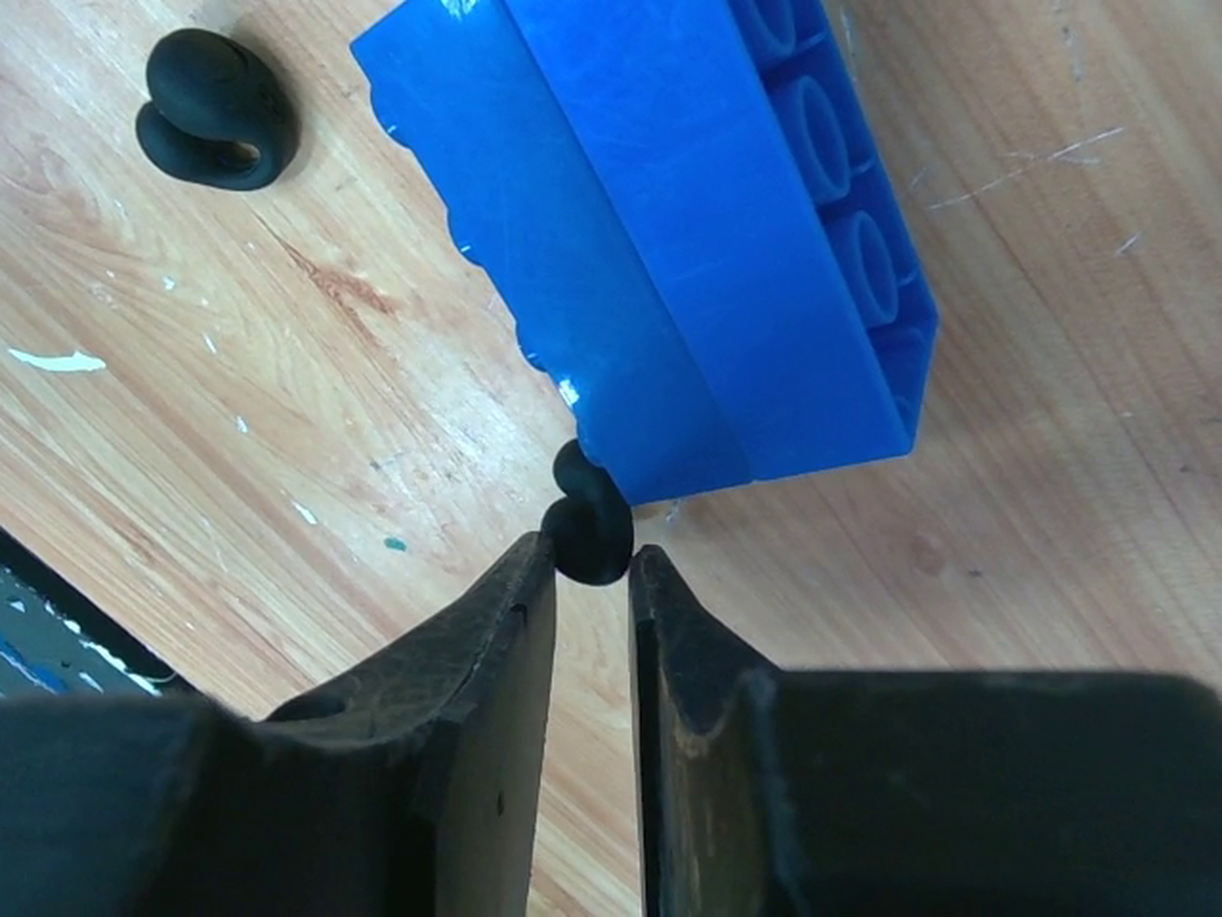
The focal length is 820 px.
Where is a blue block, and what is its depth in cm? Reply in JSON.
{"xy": [720, 249], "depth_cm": 8.3}
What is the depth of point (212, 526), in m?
0.218
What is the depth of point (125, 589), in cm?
26.4
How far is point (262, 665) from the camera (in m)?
0.260
